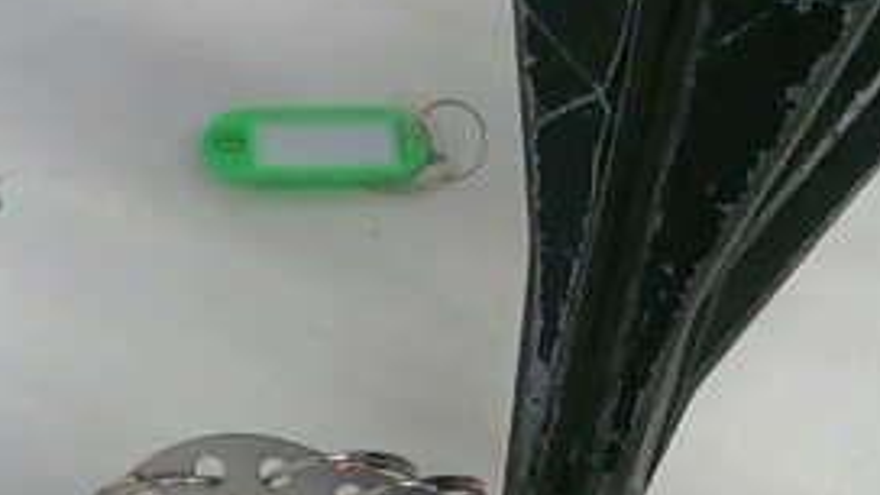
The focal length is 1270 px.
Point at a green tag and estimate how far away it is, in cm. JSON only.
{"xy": [263, 147], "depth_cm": 26.9}
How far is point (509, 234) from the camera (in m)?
0.274
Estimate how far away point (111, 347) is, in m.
0.241
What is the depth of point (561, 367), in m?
0.138
